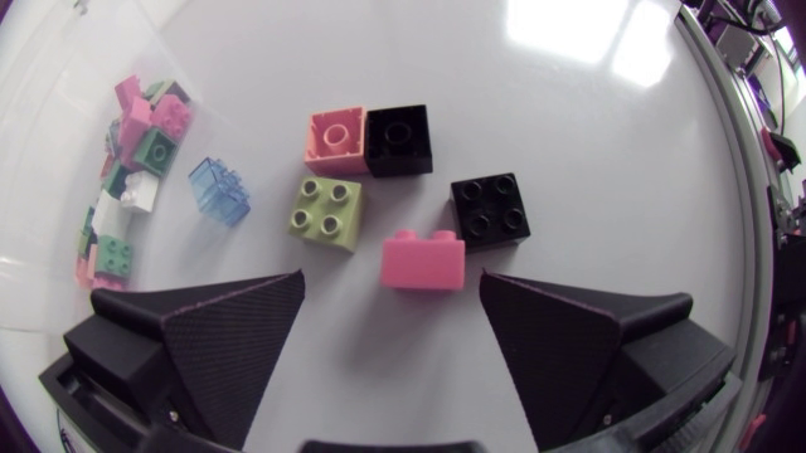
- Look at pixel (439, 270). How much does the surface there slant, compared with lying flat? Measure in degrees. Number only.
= 1
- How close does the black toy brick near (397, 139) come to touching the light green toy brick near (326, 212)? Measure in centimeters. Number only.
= 0.9
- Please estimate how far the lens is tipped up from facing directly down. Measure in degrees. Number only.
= 16
